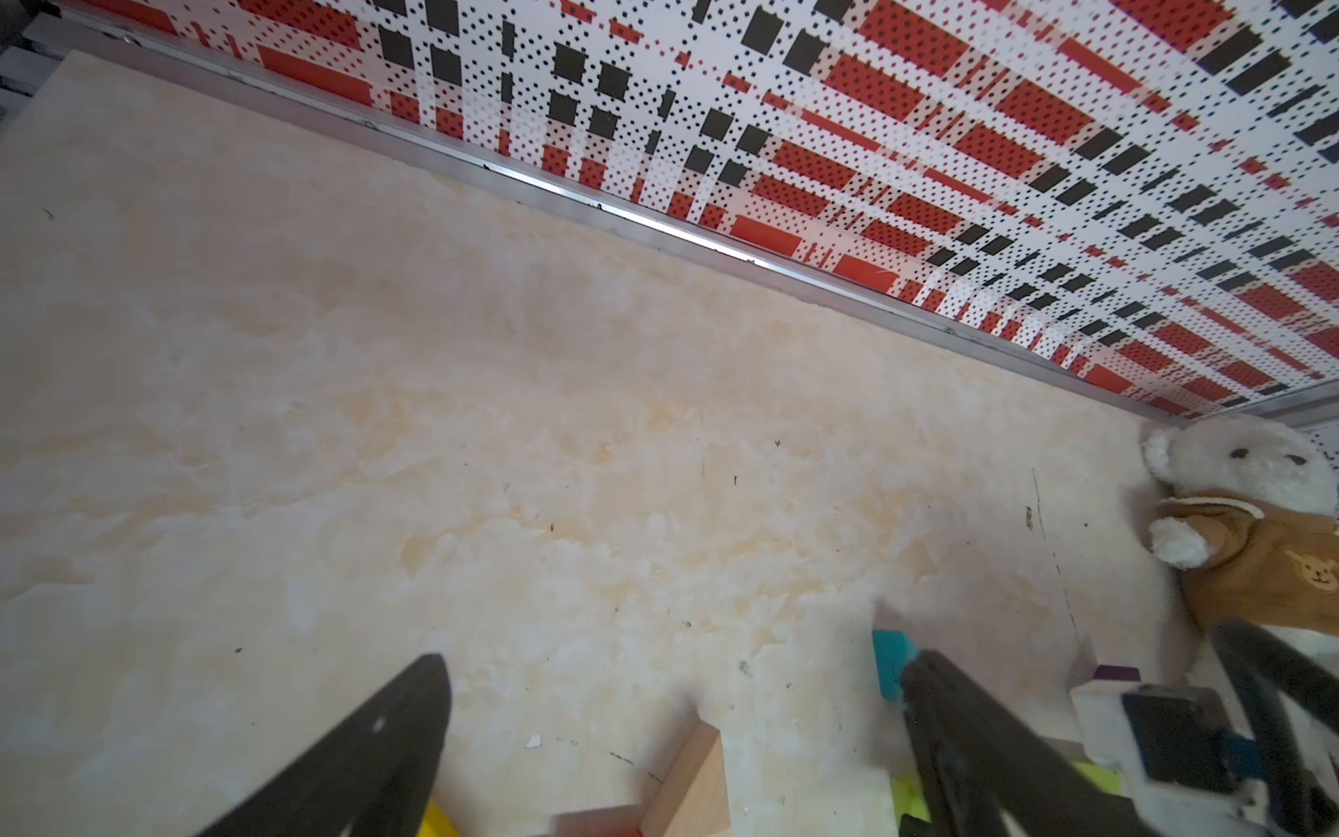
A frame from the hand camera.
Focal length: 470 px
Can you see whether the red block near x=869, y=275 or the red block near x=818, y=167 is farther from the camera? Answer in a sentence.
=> Comparing the red block near x=869, y=275 with the red block near x=818, y=167, the object at greater depth is the red block near x=869, y=275.
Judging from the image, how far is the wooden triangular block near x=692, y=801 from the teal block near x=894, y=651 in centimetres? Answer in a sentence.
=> The Euclidean distance from the wooden triangular block near x=692, y=801 to the teal block near x=894, y=651 measures 16.2 cm.
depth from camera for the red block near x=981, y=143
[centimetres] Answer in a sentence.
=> The range from the camera to the red block near x=981, y=143 is 34.9 cm.
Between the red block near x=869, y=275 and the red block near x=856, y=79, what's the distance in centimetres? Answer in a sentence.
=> The actual distance between the red block near x=869, y=275 and the red block near x=856, y=79 is close to 19.5 cm.
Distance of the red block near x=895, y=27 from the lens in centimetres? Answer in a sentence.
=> The distance from the camera to the red block near x=895, y=27 is 28.7 cm.
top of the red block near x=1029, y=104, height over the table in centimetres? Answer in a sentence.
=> The top of the red block near x=1029, y=104 is 17.2 cm above the table.
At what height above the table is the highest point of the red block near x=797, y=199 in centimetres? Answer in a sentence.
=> The top of the red block near x=797, y=199 is 3.4 cm above the table.
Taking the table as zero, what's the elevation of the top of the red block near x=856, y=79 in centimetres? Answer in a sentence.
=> The top of the red block near x=856, y=79 is 13.7 cm above the table.
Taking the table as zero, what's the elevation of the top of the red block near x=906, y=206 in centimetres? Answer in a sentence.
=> The top of the red block near x=906, y=206 is 6.9 cm above the table.
